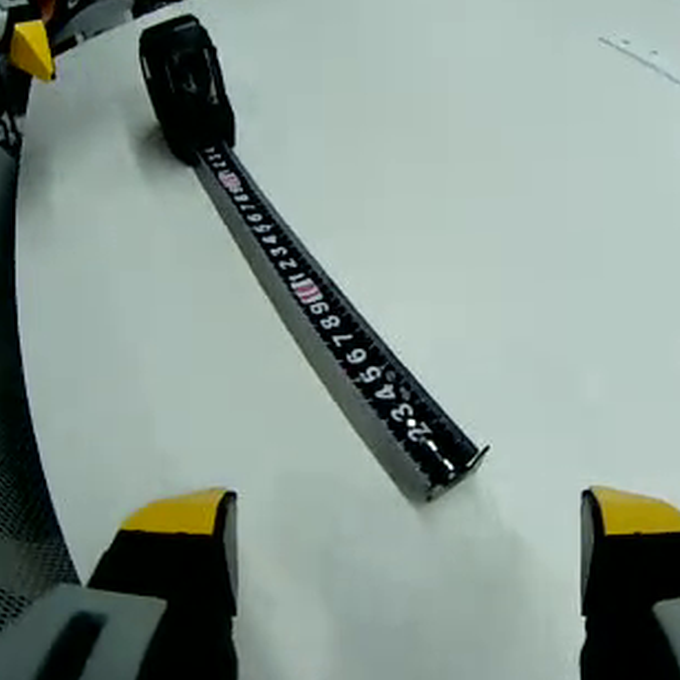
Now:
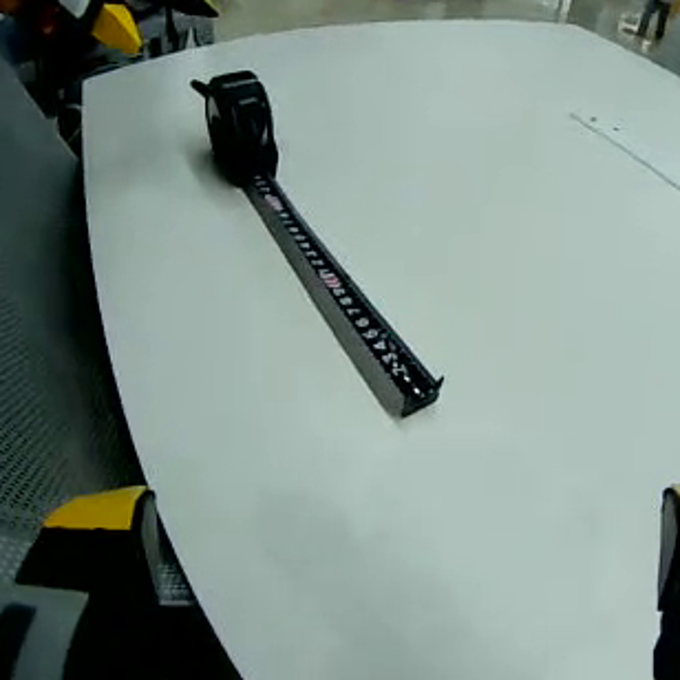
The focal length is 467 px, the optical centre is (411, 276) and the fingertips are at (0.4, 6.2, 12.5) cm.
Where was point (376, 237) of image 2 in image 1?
[362, 207]
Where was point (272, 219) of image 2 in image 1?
[226, 204]
